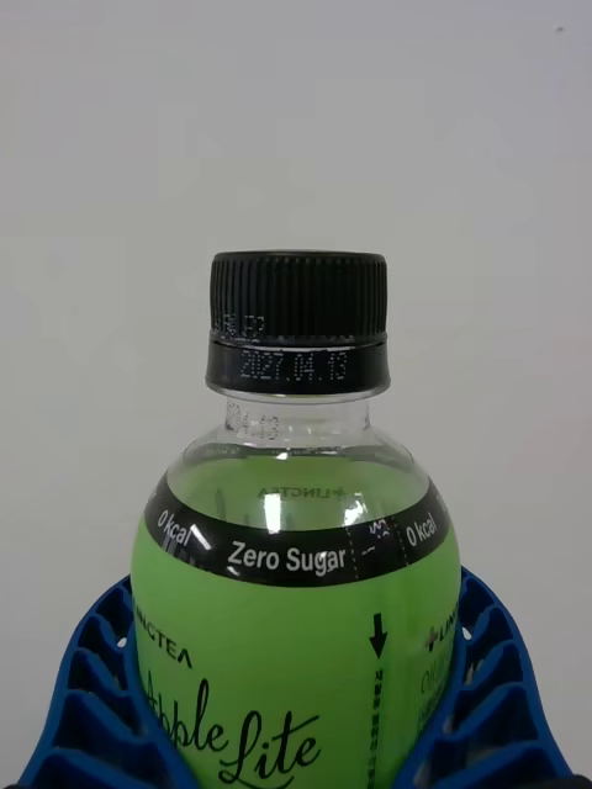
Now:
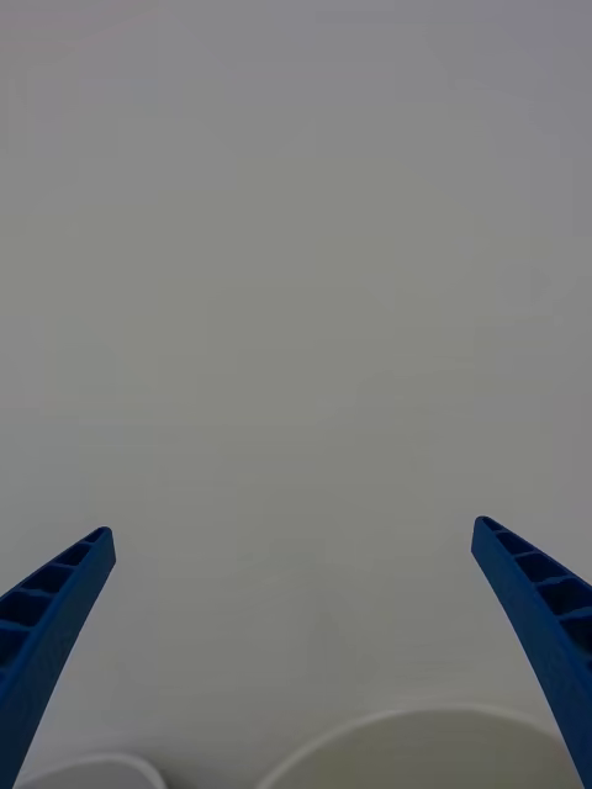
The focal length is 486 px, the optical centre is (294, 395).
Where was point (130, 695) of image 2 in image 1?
out of view
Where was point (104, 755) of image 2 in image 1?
out of view
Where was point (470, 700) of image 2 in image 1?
out of view
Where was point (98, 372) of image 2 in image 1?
out of view
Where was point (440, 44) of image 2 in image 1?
out of view
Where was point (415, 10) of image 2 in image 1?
out of view
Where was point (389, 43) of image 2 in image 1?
out of view
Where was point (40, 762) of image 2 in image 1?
out of view
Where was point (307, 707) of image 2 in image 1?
out of view
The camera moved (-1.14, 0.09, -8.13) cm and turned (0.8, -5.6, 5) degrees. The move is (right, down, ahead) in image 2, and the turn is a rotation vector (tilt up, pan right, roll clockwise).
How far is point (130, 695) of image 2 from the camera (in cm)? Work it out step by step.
Same point in image 1: out of view, so can't triangulate
Estimated depth ≈ 32.0 cm
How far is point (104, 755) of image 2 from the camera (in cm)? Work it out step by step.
Same point in image 1: out of view, so can't triangulate
Estimated depth ≈ 32.8 cm
